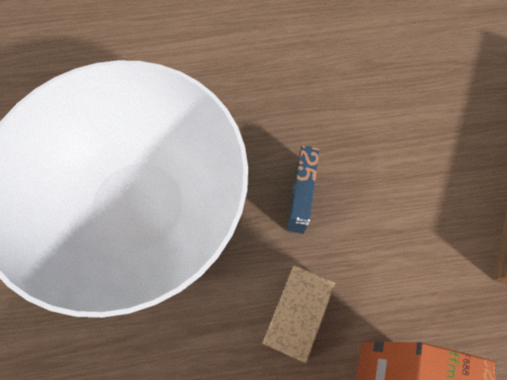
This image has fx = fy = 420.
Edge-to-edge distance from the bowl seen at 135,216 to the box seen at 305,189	0.039 meters
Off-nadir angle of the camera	20°
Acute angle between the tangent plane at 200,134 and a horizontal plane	55°
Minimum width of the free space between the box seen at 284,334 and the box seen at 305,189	0.031 meters
